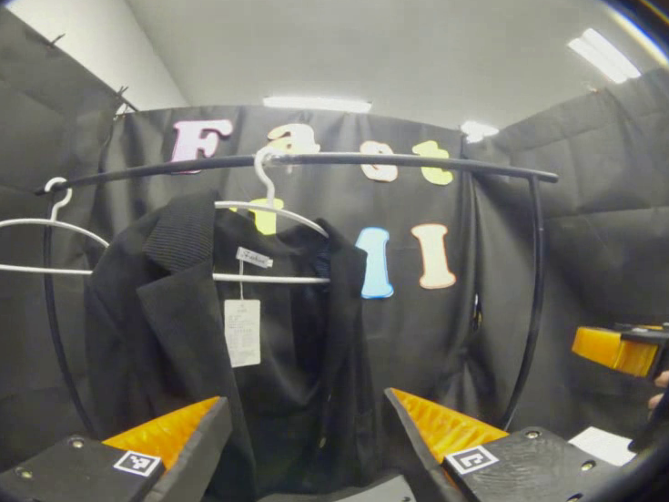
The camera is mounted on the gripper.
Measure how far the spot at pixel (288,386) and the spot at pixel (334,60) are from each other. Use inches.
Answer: 119.8 inches
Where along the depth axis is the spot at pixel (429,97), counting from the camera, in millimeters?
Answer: 2620 millimeters
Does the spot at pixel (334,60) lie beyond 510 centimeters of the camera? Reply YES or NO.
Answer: NO
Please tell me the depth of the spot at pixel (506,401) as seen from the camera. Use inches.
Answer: 32.1 inches
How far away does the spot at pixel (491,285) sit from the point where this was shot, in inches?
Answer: 42.2 inches
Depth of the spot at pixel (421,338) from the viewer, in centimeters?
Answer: 106.7 centimeters
